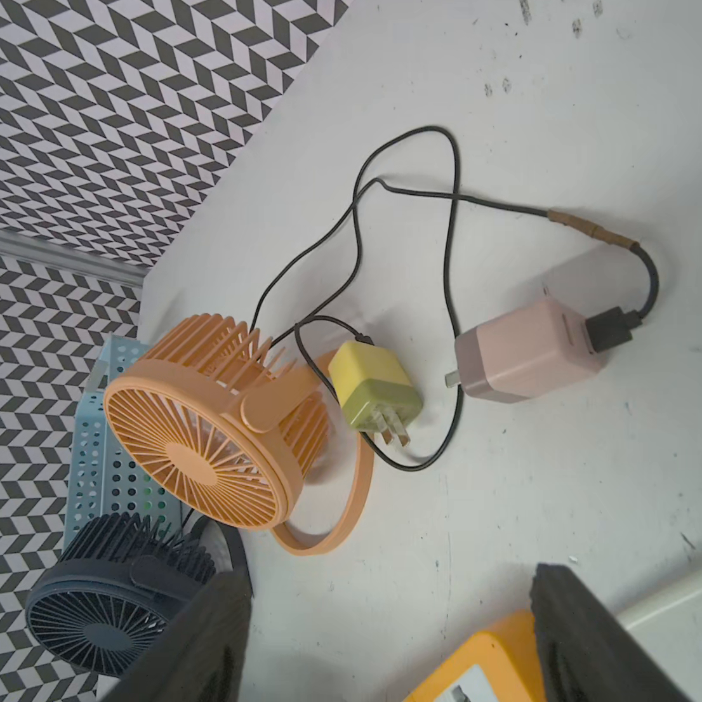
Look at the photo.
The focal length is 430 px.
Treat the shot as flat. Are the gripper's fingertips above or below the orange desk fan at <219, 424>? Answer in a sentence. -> The gripper's fingertips appear below the orange desk fan at <219, 424> in the shot.
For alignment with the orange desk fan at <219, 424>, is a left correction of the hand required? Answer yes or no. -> Yes.
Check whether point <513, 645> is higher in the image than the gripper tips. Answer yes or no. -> No.
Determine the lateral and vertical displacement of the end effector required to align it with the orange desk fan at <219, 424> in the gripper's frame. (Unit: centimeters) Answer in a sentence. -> To line the gripper up with the orange desk fan at <219, 424> in its own frame, it should move 6.7 centimeters to the left and 4.8 centimeters down.
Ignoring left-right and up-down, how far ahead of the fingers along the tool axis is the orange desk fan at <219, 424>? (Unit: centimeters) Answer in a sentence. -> The gripper's remaining advance to be level with the orange desk fan at <219, 424> is 11.2 centimeters.
